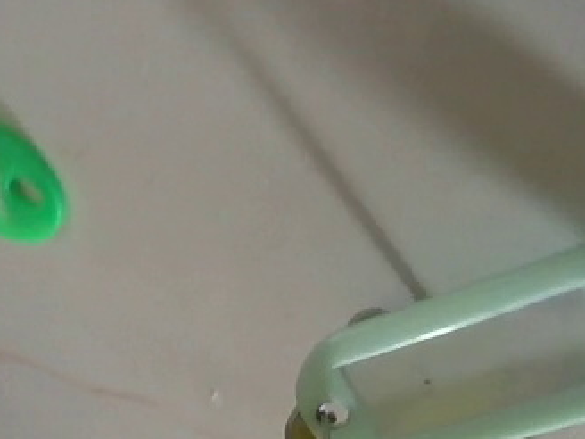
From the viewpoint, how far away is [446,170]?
7.9 cm

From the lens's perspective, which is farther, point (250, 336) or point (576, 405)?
point (250, 336)

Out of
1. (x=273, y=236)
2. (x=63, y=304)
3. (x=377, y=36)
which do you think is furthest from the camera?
(x=63, y=304)

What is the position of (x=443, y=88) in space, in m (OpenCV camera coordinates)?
(0.016, -0.013, 0.073)

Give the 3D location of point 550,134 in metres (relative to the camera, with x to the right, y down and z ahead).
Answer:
(0.026, -0.009, 0.071)

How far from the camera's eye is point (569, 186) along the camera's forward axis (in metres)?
0.074

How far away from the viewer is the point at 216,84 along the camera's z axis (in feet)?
0.279

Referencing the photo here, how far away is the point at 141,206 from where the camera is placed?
105mm

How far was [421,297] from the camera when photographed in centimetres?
9.3

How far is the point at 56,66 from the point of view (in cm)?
9.4

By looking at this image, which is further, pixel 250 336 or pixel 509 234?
pixel 250 336

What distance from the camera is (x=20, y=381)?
163 mm

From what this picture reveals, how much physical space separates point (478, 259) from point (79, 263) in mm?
69

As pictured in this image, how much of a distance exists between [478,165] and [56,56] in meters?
0.055

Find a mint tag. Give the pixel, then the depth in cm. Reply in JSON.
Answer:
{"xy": [516, 363], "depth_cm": 8.6}

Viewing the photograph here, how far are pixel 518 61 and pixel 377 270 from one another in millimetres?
35

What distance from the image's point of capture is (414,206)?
0.276 feet
